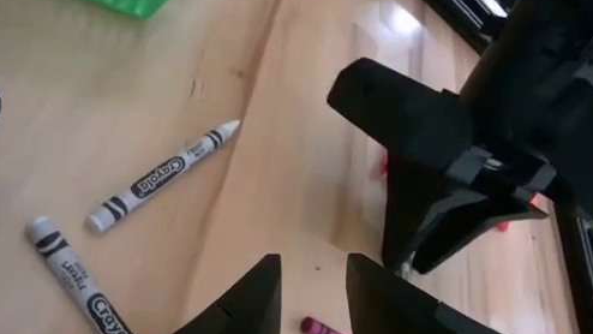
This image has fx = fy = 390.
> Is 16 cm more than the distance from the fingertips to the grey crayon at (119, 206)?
yes
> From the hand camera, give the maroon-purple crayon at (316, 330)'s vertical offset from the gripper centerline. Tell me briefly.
You need 6.7 cm down.
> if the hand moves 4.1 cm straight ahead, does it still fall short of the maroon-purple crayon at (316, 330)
yes
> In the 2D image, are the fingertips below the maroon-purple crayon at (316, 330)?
No.
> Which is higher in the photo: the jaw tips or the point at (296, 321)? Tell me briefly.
The jaw tips are higher in the photo.
